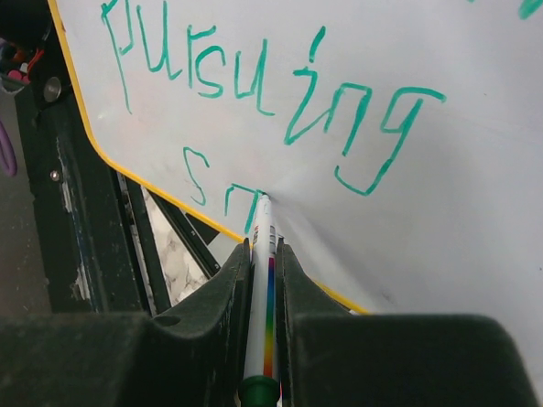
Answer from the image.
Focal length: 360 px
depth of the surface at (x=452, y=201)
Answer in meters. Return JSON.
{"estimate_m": 0.146}

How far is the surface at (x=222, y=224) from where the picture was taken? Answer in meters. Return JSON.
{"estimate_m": 0.251}

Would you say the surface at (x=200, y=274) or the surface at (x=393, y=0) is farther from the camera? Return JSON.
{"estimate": "surface at (x=200, y=274)"}

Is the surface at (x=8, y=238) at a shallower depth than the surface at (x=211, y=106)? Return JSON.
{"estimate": false}

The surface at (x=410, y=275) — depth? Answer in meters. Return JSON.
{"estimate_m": 0.181}

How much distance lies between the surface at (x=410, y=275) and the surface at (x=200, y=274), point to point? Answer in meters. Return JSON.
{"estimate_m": 0.192}

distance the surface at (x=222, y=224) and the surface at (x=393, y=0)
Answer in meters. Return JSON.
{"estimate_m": 0.173}

